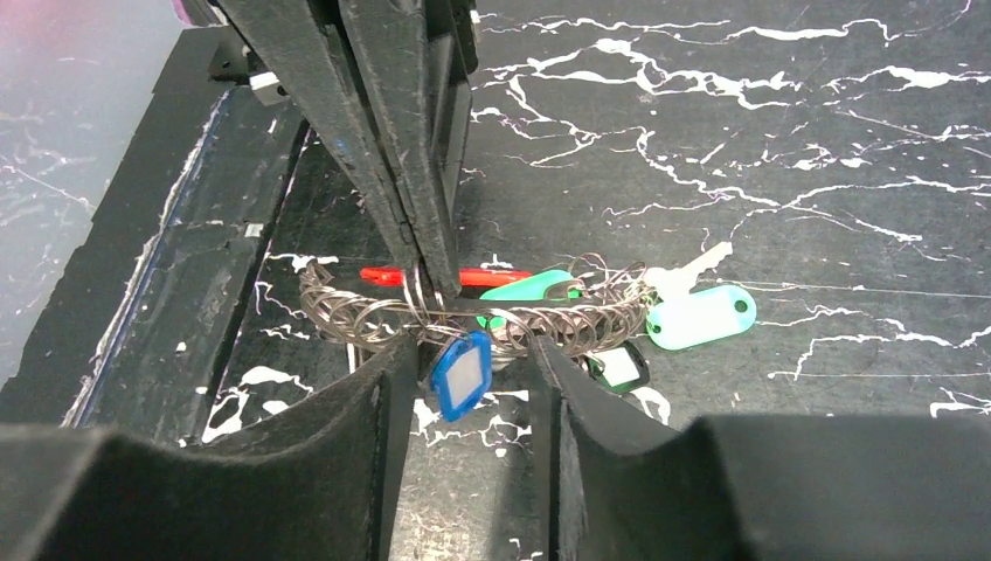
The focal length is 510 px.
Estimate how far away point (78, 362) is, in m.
0.27
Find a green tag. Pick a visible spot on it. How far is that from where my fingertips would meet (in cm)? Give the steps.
Where the fingertips would meet: pixel (469, 345), depth ≈ 14.9 cm
Green tag: pixel (713, 314), depth ≈ 22.6 cm
Ahead = object depth − fingertip depth = 22.6 − 14.9 = 7.7 cm
Right of the fingertips ≈ 10.5 cm
Down from the fingertips ≈ -0.5 cm
Total distance = √(ahead² + right² + down²) = √(7.7² + 10.5² + (-0.5)²) = 13.0 cm
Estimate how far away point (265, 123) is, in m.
0.33
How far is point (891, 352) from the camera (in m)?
0.21
